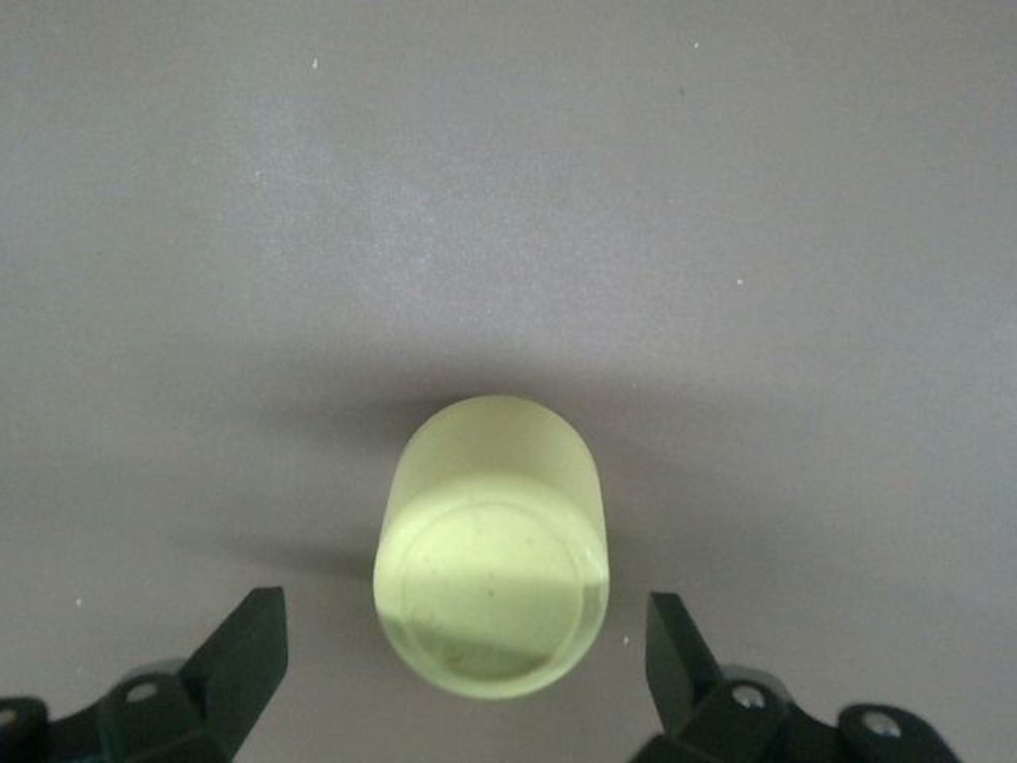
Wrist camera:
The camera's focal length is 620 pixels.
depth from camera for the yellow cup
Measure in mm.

Looks like 140 millimeters.

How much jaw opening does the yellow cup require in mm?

The yellow cup: about 53 millimeters.

